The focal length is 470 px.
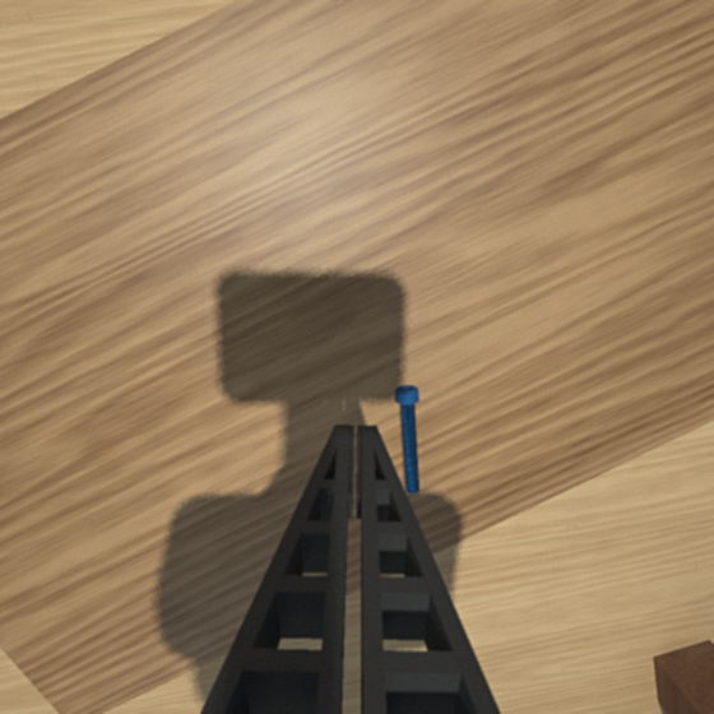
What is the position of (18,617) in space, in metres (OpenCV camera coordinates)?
(-0.141, 0.108, 0.194)

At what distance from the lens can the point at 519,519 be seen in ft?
0.68

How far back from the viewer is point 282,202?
0.542 ft

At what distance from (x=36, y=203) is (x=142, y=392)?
0.239 feet

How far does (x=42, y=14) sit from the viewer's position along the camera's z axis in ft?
0.48

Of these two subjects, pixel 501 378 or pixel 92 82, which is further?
pixel 501 378

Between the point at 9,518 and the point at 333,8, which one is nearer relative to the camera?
the point at 333,8

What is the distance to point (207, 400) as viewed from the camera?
0.590 feet

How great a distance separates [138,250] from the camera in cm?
16.4

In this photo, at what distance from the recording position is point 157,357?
174 millimetres

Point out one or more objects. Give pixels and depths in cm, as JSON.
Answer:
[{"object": "bolt", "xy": [409, 435], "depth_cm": 18.5}, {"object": "block", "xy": [686, 680], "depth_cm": 22.2}]

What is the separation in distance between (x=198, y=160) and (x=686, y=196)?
18.3 centimetres

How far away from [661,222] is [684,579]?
6.73 inches

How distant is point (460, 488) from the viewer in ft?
0.66

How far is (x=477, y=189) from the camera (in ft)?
0.56

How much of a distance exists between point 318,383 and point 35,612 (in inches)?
6.03

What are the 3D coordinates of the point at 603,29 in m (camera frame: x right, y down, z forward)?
(0.086, -0.114, 0.162)

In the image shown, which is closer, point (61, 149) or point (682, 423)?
point (61, 149)
